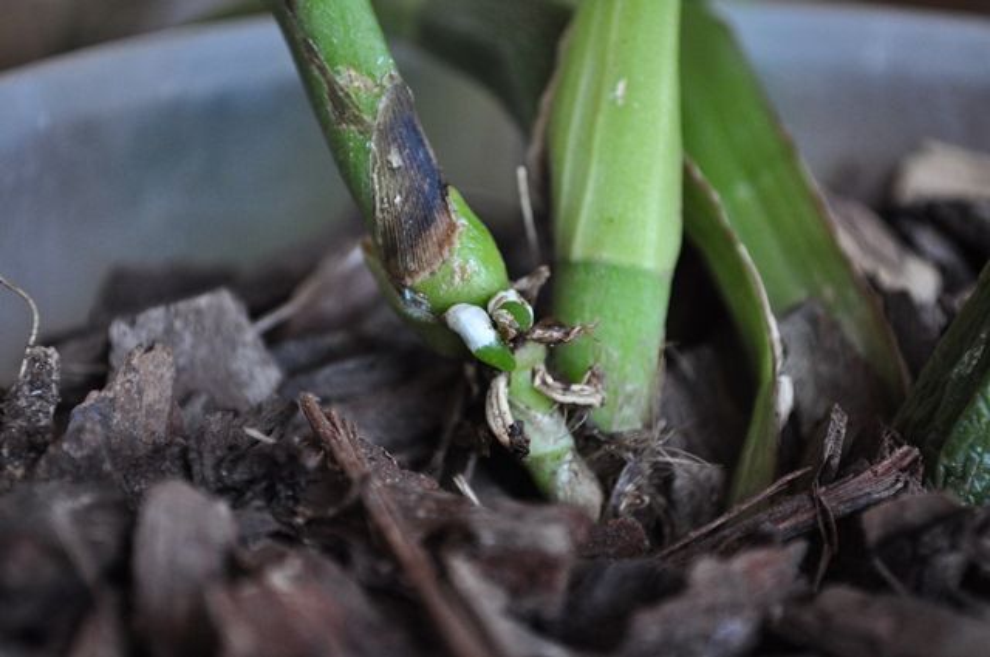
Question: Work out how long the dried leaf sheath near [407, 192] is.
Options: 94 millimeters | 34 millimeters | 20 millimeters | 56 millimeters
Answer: 20 millimeters

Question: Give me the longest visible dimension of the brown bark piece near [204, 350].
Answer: 19 millimeters

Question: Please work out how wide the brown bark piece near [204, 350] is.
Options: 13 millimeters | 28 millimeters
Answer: 13 millimeters

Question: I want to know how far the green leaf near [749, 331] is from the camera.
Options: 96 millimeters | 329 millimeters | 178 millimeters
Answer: 178 millimeters

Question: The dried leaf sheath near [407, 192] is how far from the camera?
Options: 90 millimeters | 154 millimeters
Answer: 154 millimeters

